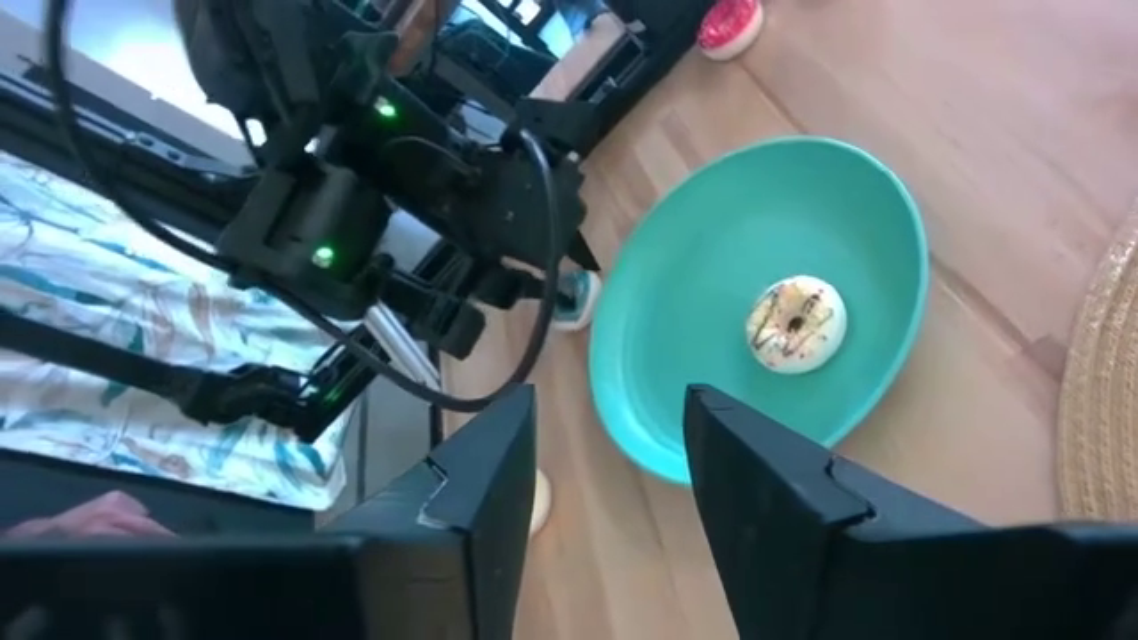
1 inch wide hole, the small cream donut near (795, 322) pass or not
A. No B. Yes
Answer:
A
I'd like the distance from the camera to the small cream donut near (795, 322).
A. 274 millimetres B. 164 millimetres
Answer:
A
